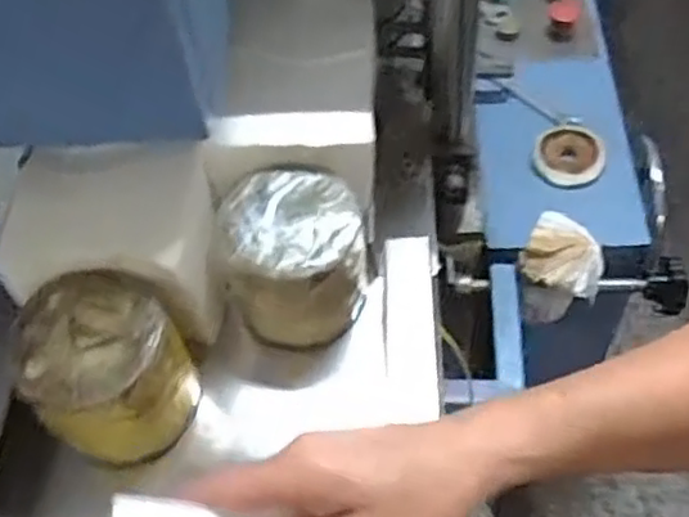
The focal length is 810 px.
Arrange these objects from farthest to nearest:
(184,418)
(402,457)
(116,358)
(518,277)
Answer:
(518,277) > (184,418) > (116,358) > (402,457)

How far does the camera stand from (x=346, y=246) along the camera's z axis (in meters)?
0.525

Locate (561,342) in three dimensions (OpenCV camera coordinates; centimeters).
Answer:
(23.0, 8.9, 85.0)

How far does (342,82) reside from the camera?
0.584 metres

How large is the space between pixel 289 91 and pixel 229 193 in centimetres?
8.3

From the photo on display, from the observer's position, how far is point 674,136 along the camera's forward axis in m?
1.925

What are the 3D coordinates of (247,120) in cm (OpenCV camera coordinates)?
(-6.5, -9.3, 55.2)

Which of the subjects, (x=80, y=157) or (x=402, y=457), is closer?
(x=402, y=457)

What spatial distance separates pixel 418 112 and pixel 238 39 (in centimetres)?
19.0

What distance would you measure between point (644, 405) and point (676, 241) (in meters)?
1.676

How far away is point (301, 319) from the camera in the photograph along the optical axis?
22.08 inches

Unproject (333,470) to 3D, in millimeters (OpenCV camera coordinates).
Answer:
(-5, 89, 344)

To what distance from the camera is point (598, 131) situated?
34.32 inches

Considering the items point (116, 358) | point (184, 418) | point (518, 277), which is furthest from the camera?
point (518, 277)

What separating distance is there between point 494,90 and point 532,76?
5.0cm

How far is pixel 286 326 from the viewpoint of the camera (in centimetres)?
57.1

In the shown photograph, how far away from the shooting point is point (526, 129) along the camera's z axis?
893 millimetres

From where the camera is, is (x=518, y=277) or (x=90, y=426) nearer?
(x=90, y=426)

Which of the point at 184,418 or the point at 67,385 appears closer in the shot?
the point at 67,385

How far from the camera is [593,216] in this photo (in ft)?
2.696

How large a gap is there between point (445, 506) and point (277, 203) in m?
0.263

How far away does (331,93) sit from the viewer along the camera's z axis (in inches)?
22.71

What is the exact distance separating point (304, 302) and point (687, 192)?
1.629 meters
